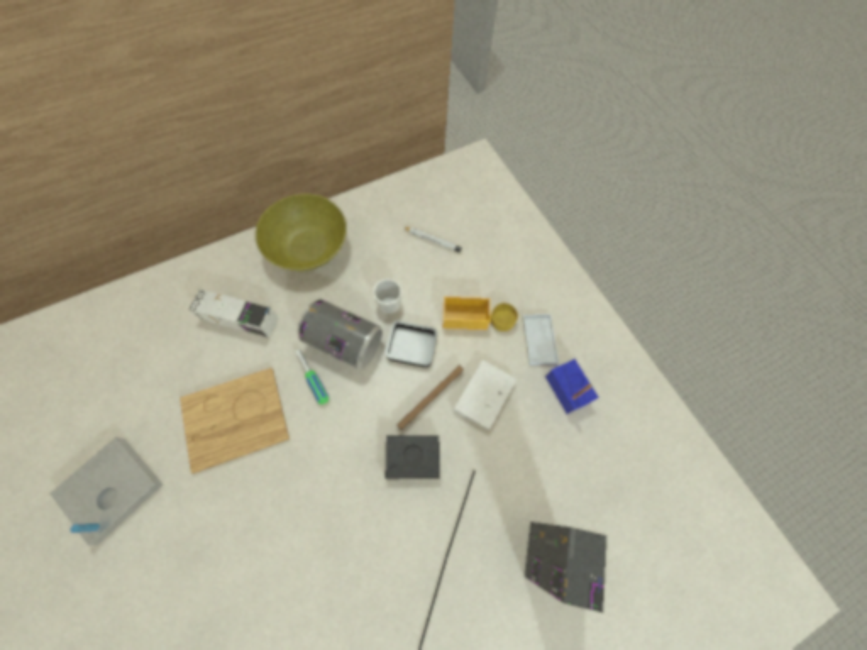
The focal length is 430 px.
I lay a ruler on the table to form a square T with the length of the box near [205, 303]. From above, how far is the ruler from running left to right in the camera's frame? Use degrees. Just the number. 78
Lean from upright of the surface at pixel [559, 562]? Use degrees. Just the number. 1
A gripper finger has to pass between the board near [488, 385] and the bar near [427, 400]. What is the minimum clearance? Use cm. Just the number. 1.7
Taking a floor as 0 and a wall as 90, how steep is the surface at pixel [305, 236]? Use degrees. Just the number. 2
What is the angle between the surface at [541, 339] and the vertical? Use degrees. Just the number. 90
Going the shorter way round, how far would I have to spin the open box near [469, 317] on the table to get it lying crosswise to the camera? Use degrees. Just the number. 2
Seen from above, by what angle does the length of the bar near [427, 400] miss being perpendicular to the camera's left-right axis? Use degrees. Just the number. 42
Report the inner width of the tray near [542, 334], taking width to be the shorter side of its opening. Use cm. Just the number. 4.3
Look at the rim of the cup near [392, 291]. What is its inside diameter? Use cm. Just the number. 4.1
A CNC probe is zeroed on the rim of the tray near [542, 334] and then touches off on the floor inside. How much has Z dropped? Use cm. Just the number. 0.8
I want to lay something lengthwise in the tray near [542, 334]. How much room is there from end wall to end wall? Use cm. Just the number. 8.2
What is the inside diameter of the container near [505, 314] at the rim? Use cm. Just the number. 4.2
